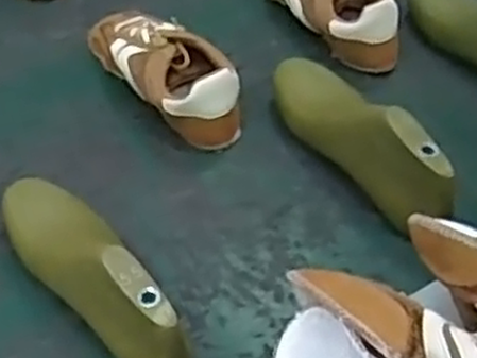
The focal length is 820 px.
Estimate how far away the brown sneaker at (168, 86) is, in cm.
81.4
